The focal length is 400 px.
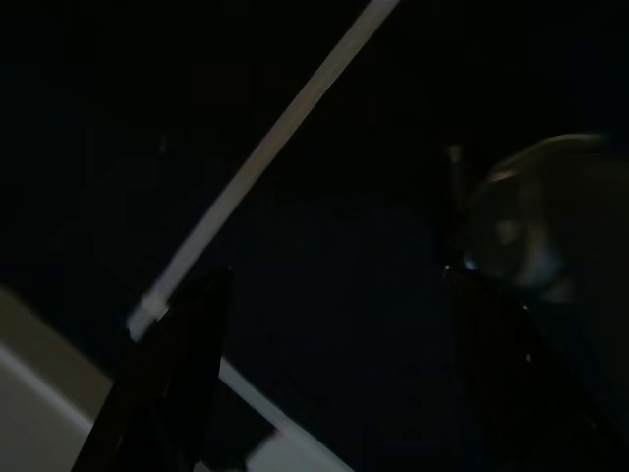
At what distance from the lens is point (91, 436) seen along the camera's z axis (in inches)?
2.41

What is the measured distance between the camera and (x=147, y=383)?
0.067 m
